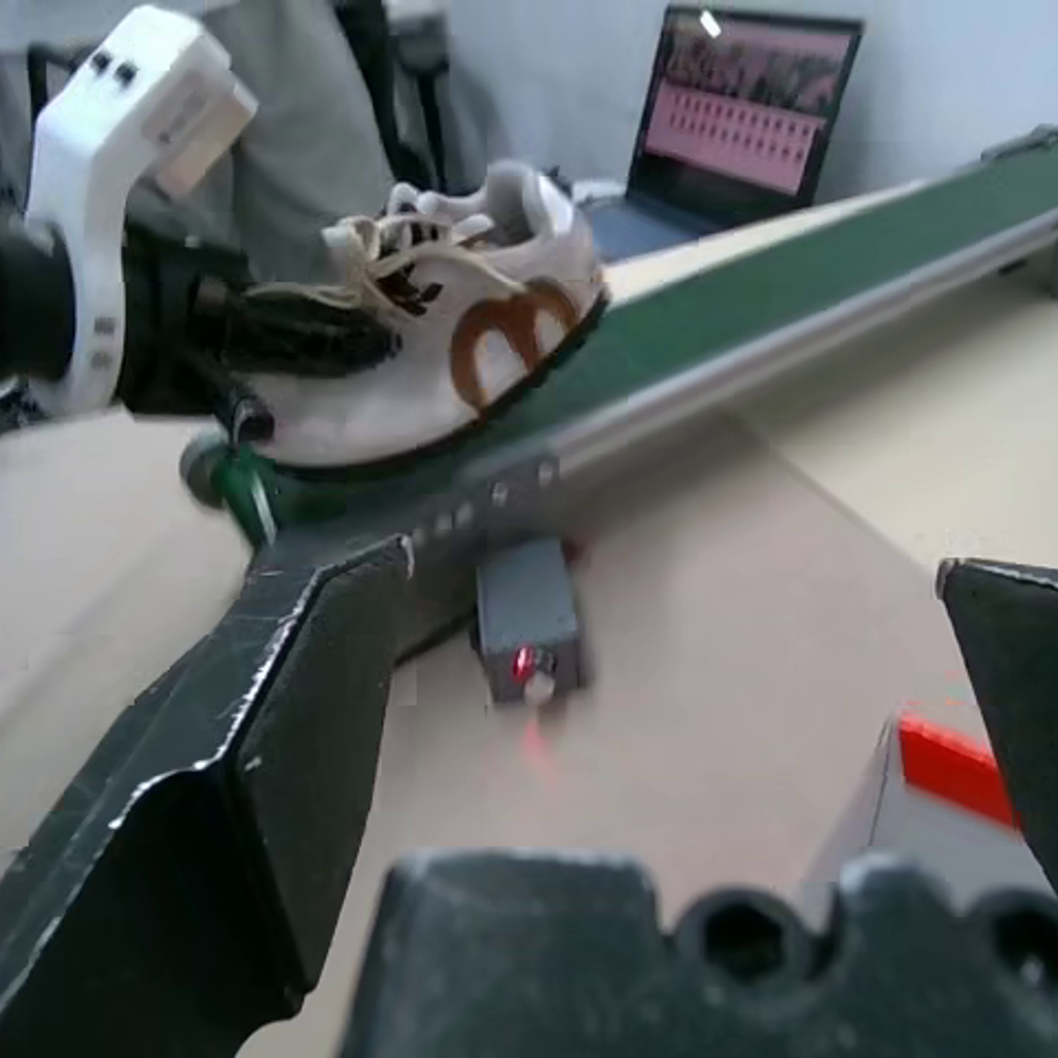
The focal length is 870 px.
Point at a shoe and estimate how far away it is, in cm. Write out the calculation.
Pixel: (483, 285)
Endpoints: (351, 218), (477, 425)
Span in pixels = √((477 - 351)² + (425 - 218)²) = 242 px
Real span ≈ 8.8 cm
Depth = focal length · real span / span in pixels = 870 · 8.8 / 242 = 31.6 cm
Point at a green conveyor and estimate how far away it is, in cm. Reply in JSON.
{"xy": [660, 336], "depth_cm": 44.3}
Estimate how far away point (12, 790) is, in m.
0.319
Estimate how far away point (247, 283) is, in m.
0.293
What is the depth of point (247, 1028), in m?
0.067
